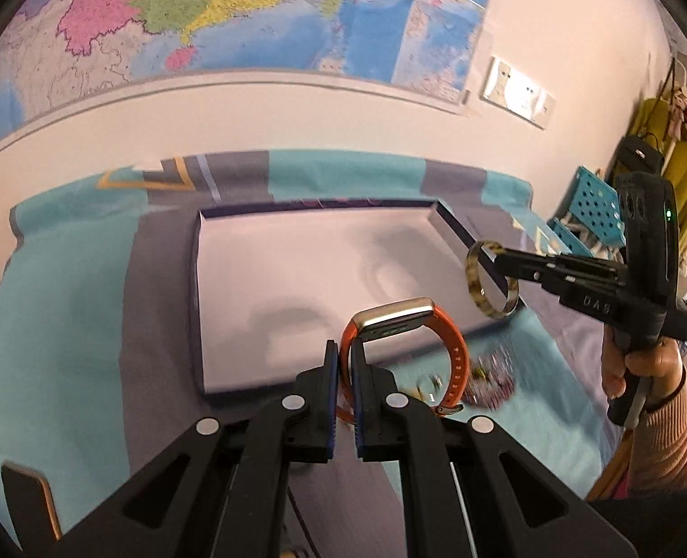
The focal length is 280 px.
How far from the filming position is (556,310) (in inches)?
11.70

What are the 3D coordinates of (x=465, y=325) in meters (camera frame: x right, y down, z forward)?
(0.120, 0.046, 0.251)

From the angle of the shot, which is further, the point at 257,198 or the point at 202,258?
the point at 257,198

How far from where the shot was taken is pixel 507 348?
241 mm

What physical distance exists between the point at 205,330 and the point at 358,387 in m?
0.16

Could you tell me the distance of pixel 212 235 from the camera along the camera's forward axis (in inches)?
10.21

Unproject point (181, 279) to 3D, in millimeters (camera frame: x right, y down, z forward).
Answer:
(-145, 1, 218)

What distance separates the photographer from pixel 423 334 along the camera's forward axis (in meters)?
0.23

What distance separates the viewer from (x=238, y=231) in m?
0.27

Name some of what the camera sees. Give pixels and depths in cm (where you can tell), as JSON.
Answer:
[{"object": "bangle", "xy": [490, 283]}, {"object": "orange watch", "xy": [407, 341], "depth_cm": 22.6}, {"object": "shallow box", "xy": [197, 301], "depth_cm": 18.6}]

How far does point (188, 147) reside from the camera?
0.938 ft

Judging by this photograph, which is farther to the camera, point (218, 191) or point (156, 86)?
point (218, 191)

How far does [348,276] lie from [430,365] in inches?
4.37

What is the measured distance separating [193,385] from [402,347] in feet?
0.54

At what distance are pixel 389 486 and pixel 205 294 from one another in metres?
0.20

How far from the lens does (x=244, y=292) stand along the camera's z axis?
22.5 cm

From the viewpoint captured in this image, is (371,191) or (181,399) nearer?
(181,399)

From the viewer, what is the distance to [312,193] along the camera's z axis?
1.242ft
